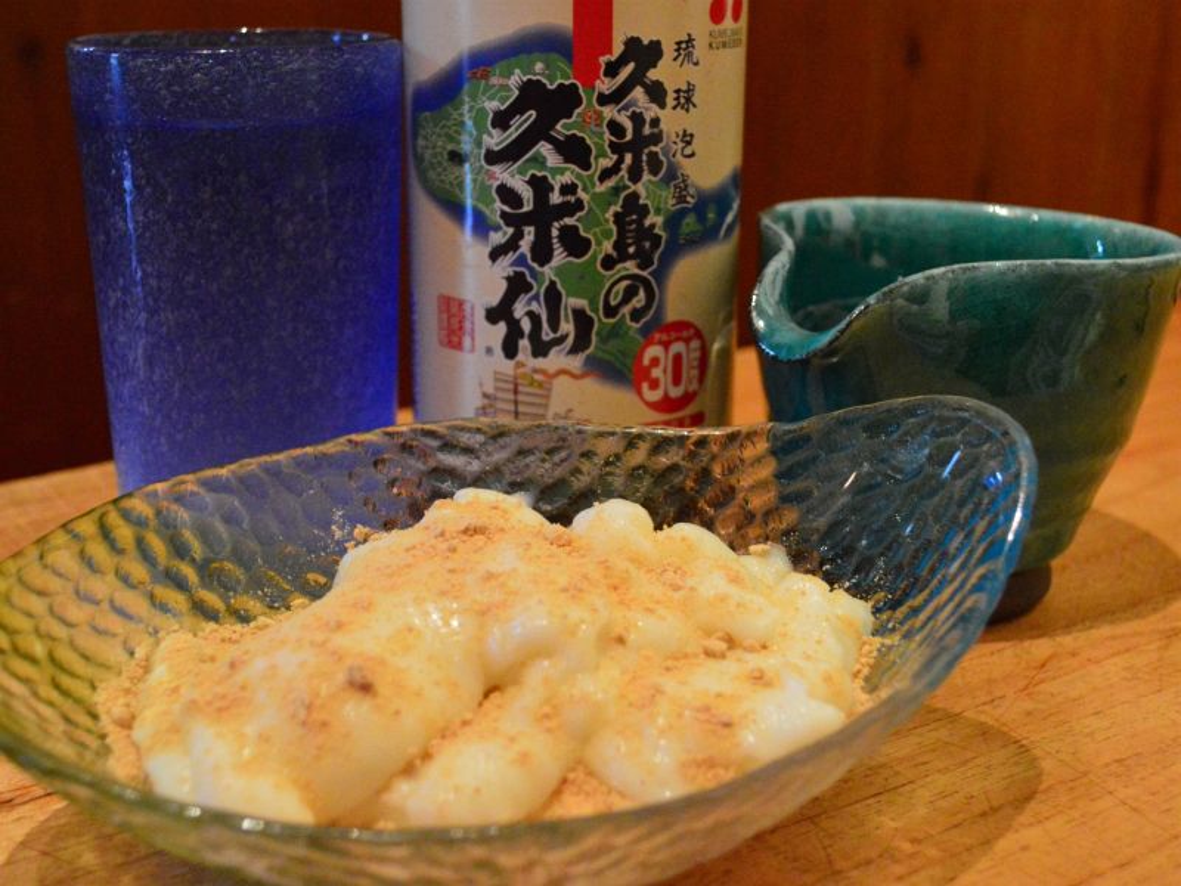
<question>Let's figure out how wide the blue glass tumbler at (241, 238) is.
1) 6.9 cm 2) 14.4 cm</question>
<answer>1)</answer>
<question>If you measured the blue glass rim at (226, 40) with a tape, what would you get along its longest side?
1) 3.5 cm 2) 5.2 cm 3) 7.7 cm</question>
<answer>3)</answer>
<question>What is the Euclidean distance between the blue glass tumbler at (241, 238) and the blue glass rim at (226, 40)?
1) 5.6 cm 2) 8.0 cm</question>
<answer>1)</answer>
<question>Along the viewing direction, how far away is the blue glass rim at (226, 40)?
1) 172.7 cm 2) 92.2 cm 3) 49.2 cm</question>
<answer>3)</answer>
